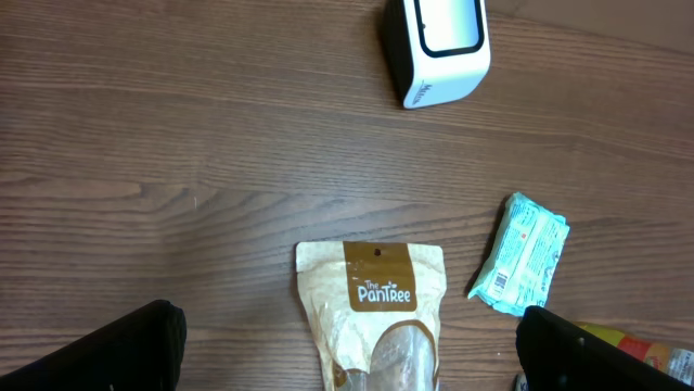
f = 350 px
Which of the white barcode scanner or the teal packet seen at (514,280) survives longer if the picture is cropped upward from its bottom? the white barcode scanner
Of the teal packet seen at (514,280) and the tan snack pouch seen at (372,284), how many sit further left in the photo than the tan snack pouch: one or none? none
Which of the tan snack pouch or the white barcode scanner leaves more empty space between itself and the top of the image? the tan snack pouch
Is a leftward move in the image the correct choice for getting from the tan snack pouch to the teal packet seen at (514,280)? no
